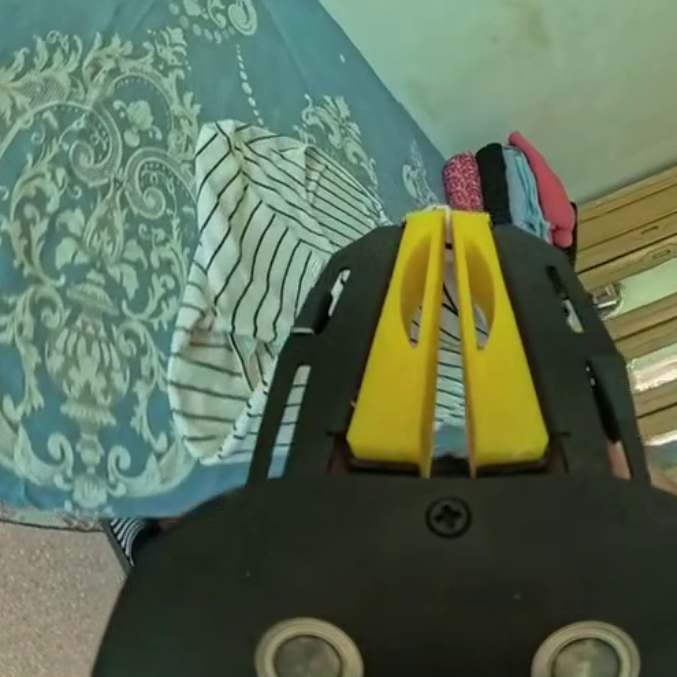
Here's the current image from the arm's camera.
Along the camera's viewing axis, the spot at (471, 144) is 57 inches out.
The depth of the spot at (231, 319) is 19 inches.
The spot at (476, 33) has a depth from the camera of 36 inches.
Measured in 3D, the distance from the spot at (375, 7) to the spot at (476, 33) is 14 inches.
From the spot at (471, 144) to the spot at (658, 155) it is 49 inches.
